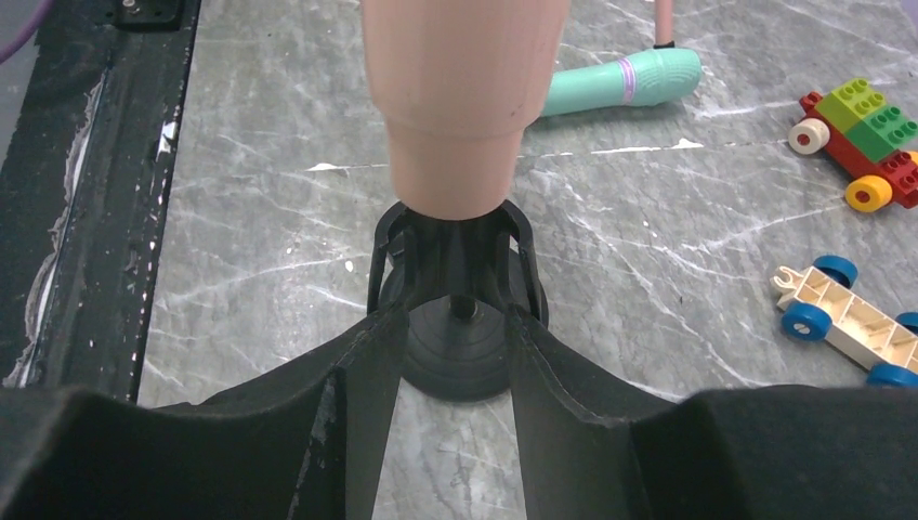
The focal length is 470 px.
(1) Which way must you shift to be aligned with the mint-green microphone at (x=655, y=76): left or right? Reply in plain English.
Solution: Relative to the end effector, the mint-green microphone at (x=655, y=76) falls on the right.
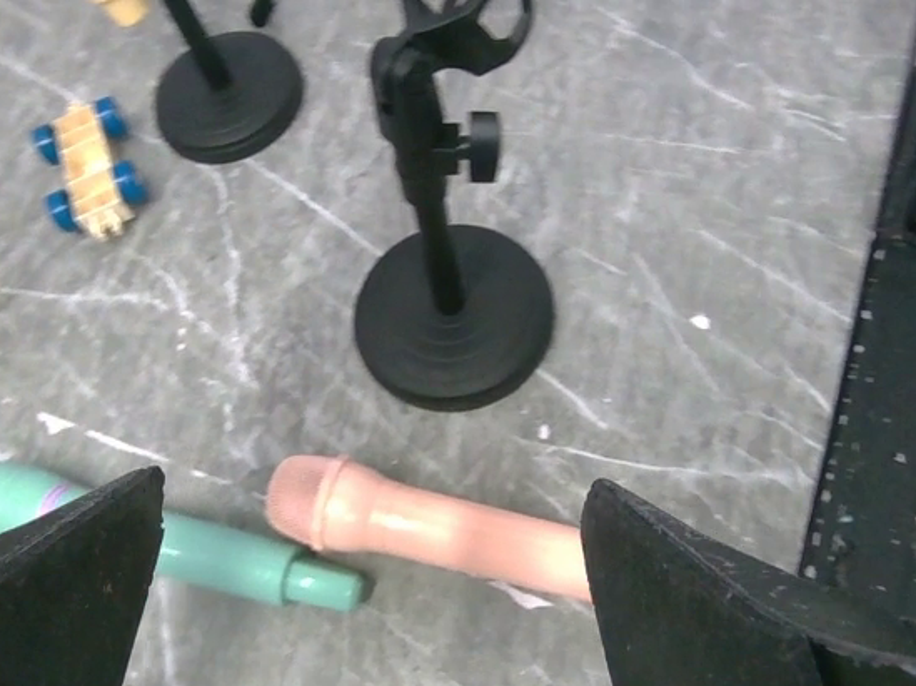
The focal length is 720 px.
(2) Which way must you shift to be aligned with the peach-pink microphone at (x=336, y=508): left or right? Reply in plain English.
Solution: Relative to the end effector, the peach-pink microphone at (x=336, y=508) falls on the left.
